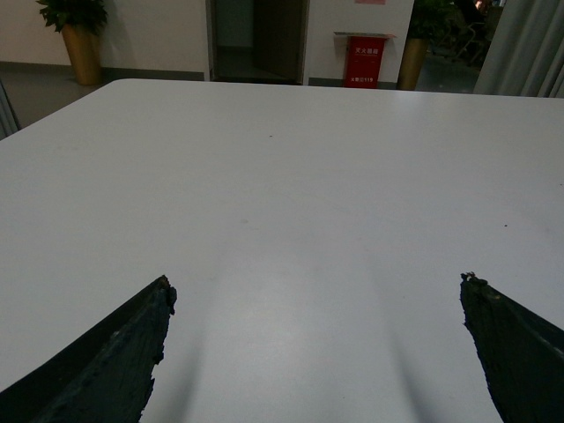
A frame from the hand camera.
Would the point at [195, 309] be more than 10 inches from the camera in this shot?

no

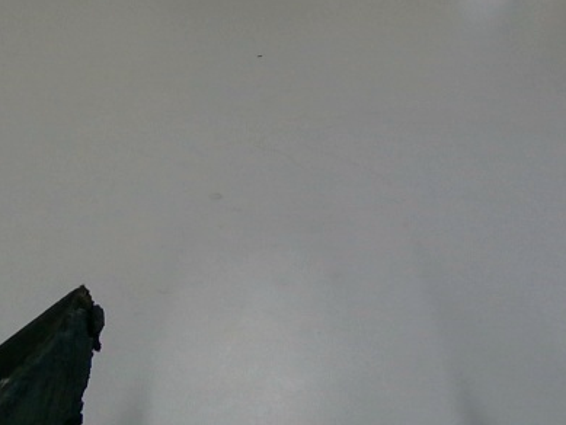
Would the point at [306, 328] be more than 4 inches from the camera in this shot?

yes

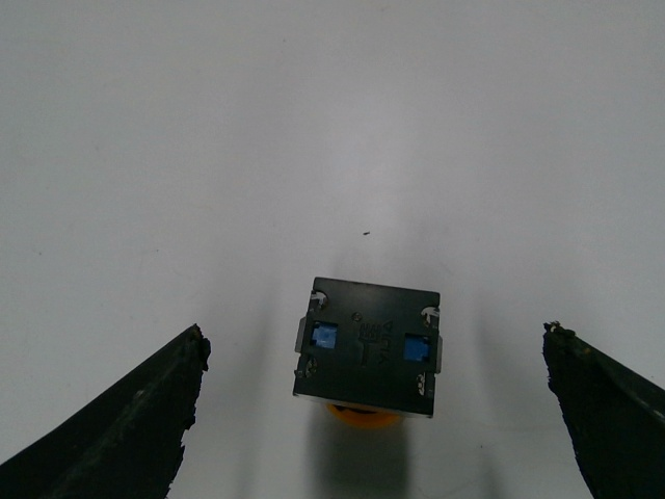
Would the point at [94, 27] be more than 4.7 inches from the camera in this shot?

yes

